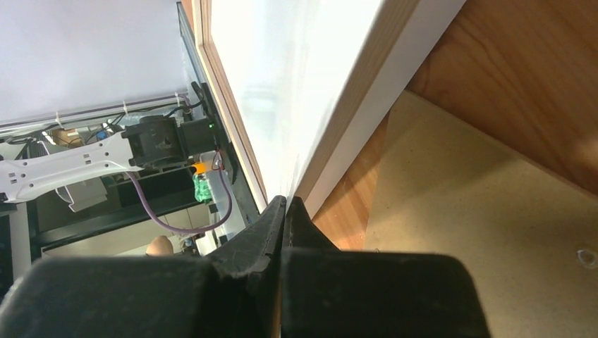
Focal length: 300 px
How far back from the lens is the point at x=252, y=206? Roughly 0.490 metres.
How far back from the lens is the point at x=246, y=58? Roughly 0.307 metres.
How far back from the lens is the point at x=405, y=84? Roughly 0.128 metres.
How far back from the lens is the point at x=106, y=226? Roughly 3.793 metres.
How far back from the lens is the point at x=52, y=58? Roughly 0.647 metres.
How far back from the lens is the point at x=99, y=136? Roughly 0.869 metres.
